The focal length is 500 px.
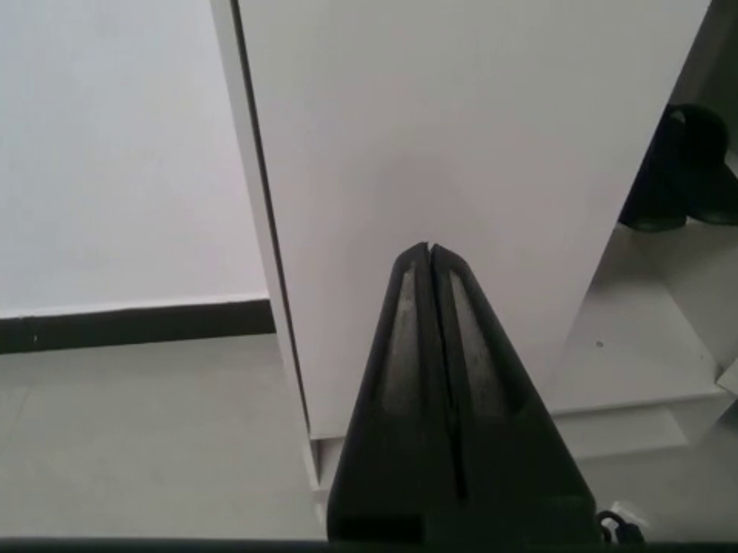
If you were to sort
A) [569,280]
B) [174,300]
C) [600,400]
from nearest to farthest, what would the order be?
[569,280] < [600,400] < [174,300]

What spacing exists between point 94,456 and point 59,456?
0.049m

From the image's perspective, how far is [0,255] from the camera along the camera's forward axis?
71.1cm

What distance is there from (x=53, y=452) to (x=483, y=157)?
72.7 cm

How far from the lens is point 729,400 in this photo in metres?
0.632

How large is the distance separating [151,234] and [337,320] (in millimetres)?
411

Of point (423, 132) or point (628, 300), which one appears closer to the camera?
point (423, 132)

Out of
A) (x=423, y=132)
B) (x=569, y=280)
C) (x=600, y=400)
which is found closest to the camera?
(x=423, y=132)

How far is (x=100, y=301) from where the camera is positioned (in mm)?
784

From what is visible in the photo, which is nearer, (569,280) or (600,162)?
(600,162)

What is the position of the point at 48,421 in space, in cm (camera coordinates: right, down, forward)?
(-46.8, 21.3, 75.2)

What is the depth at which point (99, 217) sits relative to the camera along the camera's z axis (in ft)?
2.242

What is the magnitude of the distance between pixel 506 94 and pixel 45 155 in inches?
22.30

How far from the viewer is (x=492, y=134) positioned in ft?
1.039

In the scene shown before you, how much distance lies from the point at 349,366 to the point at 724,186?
1.387ft

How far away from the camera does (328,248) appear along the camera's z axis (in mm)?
360

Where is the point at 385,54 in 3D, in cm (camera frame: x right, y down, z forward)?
(0.9, -11.9, 27.2)

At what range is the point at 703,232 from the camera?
0.646 m

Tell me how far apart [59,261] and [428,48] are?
66.1 centimetres

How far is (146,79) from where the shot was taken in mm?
565

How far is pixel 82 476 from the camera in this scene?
0.697 meters

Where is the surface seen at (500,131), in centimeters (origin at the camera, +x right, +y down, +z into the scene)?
(8.3, -9.1, 31.6)

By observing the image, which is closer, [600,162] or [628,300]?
[600,162]
